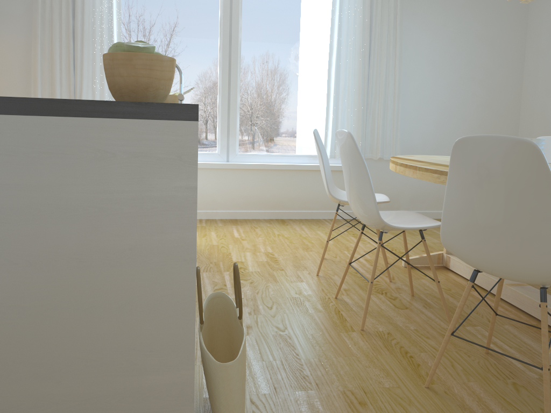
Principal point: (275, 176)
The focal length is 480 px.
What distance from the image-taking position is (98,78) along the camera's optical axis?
4.20 metres

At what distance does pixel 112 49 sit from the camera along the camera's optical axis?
4.41ft

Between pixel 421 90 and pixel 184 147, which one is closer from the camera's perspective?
pixel 184 147

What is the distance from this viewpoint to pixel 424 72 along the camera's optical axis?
4.80 m

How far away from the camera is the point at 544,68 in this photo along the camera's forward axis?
4.69 meters

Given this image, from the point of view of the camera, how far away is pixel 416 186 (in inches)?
194

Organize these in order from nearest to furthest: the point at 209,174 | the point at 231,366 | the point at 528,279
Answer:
the point at 231,366 → the point at 528,279 → the point at 209,174

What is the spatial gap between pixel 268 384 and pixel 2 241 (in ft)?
3.37

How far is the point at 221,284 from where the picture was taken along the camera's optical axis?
8.89ft

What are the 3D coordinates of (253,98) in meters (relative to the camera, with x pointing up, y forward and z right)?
(0.76, 4.63, -0.22)

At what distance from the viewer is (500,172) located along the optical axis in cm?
140

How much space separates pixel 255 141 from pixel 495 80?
257 cm

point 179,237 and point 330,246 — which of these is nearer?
point 179,237

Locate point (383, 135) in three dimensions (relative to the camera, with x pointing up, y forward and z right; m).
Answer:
(0.40, 4.69, 1.06)

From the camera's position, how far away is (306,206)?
187 inches

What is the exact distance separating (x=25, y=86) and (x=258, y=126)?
211 centimetres

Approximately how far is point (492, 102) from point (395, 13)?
1400 millimetres

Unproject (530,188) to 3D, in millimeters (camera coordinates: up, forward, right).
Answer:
(-34, 1357, 726)

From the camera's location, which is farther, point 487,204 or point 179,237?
point 487,204

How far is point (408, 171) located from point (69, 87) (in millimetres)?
3094

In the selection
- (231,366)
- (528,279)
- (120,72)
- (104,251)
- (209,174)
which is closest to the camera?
(104,251)

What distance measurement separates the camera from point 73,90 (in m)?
4.18

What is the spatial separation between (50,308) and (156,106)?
529 mm
